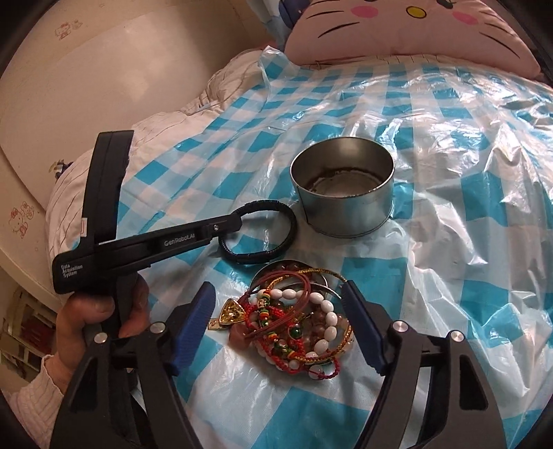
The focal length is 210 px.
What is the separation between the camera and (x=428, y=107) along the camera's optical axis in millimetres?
257

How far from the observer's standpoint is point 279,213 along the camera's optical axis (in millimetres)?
232

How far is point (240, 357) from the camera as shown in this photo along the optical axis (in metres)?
0.129

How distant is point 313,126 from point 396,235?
239mm

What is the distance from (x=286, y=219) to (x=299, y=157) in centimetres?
6.6

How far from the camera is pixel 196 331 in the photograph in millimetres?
84

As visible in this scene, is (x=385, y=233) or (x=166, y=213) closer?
(x=385, y=233)

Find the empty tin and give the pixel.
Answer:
(342, 193)

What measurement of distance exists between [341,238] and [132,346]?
17.7cm

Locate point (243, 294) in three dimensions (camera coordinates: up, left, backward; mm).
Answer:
(-52, 29, -171)

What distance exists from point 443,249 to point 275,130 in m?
0.341

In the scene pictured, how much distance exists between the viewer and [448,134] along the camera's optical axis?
0.628 feet

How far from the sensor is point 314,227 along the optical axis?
0.204 meters

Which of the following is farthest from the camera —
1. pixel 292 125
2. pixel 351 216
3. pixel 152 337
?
pixel 292 125

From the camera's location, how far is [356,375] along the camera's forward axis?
0.100 metres

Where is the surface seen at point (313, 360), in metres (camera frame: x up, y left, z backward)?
(-0.077, -0.021, -0.109)

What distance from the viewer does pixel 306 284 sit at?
0.144 metres

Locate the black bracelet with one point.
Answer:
(273, 214)

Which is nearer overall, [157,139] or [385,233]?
[385,233]
